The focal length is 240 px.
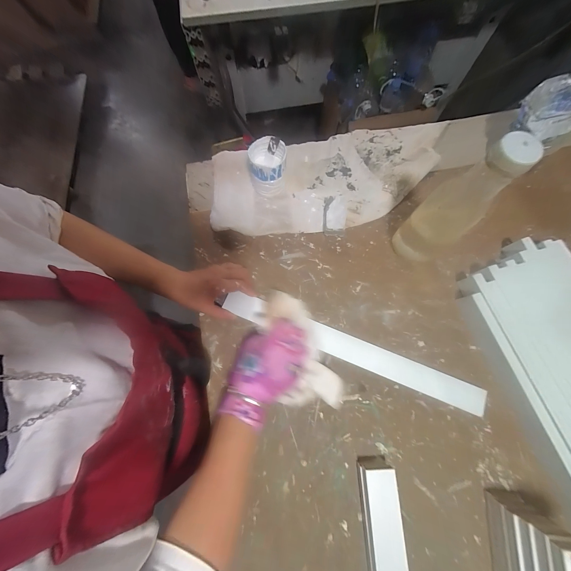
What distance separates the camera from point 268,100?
1.26m

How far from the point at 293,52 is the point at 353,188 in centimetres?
109.9

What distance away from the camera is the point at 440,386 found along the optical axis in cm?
37.0

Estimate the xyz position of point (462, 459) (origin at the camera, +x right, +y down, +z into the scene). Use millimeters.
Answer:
(264, 260, 360)

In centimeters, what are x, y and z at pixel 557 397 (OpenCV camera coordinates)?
(39.7, 16.3, 35.2)

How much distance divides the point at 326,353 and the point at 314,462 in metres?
0.16

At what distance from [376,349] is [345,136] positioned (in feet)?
1.46

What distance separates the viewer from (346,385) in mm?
386

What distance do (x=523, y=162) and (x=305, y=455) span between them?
44.0cm

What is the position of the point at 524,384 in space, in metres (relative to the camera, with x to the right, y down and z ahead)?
(0.347, 0.144, 0.351)

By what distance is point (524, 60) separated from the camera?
3.007 ft

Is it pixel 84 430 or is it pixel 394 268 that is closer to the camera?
pixel 84 430

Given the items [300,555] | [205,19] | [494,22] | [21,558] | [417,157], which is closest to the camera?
[21,558]

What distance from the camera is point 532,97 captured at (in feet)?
1.38

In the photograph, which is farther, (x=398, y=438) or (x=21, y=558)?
(x=398, y=438)

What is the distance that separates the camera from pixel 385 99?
3.625 feet

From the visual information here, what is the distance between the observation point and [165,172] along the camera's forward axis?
5.935 feet

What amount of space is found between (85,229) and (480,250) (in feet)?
2.14

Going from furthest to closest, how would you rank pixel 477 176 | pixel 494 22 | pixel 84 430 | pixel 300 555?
pixel 494 22, pixel 300 555, pixel 477 176, pixel 84 430

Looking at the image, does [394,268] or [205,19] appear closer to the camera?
[394,268]

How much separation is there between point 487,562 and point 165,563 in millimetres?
416

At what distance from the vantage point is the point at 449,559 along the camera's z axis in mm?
328

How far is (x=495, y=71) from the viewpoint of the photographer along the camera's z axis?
1.01 metres
